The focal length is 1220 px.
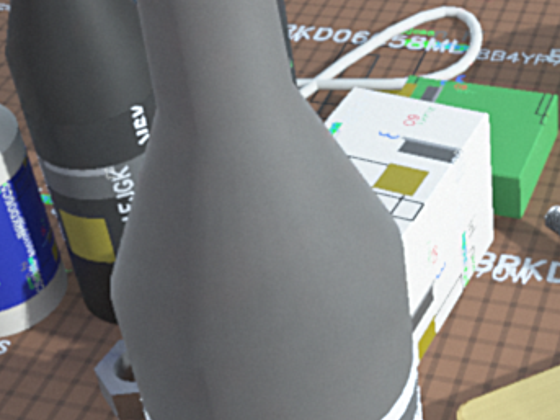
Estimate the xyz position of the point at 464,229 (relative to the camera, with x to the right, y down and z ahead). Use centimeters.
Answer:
(8.3, 0.9, 54.8)

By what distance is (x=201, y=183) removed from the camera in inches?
10.91

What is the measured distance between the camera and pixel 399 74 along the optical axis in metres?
0.712

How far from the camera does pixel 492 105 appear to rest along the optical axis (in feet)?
2.068

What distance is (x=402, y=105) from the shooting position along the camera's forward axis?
1.821ft

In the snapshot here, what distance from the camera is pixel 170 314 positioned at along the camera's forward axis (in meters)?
0.291

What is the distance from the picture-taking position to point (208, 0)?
0.829 feet

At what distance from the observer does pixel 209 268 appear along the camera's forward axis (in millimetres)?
283

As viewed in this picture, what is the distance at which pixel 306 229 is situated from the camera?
283mm

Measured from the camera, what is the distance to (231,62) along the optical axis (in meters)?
0.262
